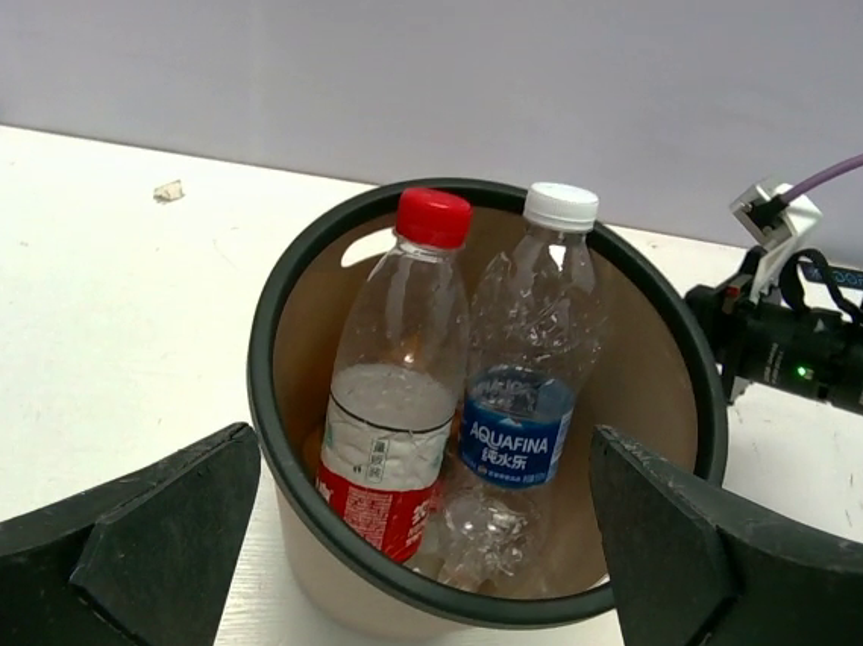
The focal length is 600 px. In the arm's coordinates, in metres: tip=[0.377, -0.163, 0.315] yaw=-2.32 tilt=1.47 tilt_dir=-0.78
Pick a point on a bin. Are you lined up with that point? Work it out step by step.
Bin: at (660, 357)
Going straight down, the gripper lands at: (307, 633)
Offset right in the picture ≈ 0.133 m
Offset up in the picture ≈ 0.095 m
Picture right, in the arm's axes = (cos(yaw), sin(yaw)) = (cos(-2.32), sin(-2.32)) = (-0.681, -0.732)
Picture up, in the arm's axes = (-sin(yaw), cos(yaw)) = (0.732, -0.681)
Move = offset right * picture right + offset up * picture up = 0.133 * (-0.681, -0.732) + 0.095 * (0.732, -0.681) = (-0.021, -0.162) m
Target = tip + move = (0.377, -0.163) + (-0.021, -0.162) = (0.356, -0.325) m
Length of the move = sqrt((-0.021)^2 + (-0.162)^2) = 0.163 m
Lined up (within 0.02 m)? 0.163 >= 0.02, so no
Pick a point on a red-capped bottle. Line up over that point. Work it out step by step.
Red-capped bottle: at (390, 401)
Going straight down, the gripper lands at: (307, 633)
Offset right in the picture ≈ 0.010 m
Offset up in the picture ≈ 0.070 m
Picture right, in the arm's axes = (cos(yaw), sin(yaw)) = (cos(-2.32), sin(-2.32)) = (-0.681, -0.732)
Picture up, in the arm's axes = (-sin(yaw), cos(yaw)) = (0.732, -0.681)
Move = offset right * picture right + offset up * picture up = 0.010 * (-0.681, -0.732) + 0.070 * (0.732, -0.681) = (0.044, -0.055) m
Target = tip + move = (0.377, -0.163) + (0.044, -0.055) = (0.421, -0.218) m
Length of the move = sqrt(0.044^2 + (-0.055)^2) = 0.070 m
Already lined up (within 0.02 m)? 0.070 >= 0.02, so no
